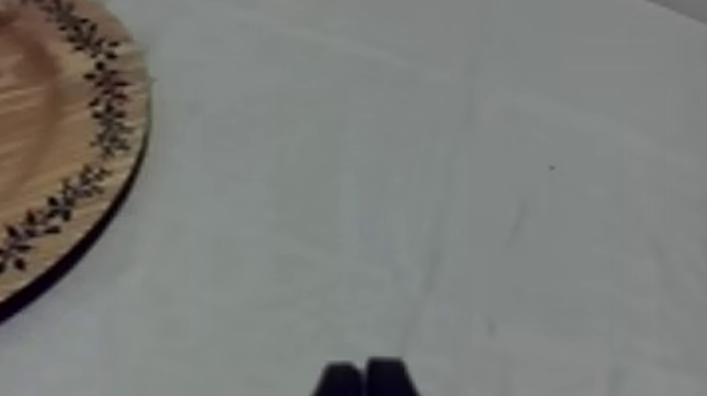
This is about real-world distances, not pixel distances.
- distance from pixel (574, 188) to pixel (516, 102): 7.3 cm
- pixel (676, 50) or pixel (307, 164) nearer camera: Pixel (307, 164)
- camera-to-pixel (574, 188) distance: 41.1 cm
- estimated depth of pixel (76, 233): 31.3 cm
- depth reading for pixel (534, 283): 35.7 cm
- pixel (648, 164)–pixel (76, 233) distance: 32.2 cm
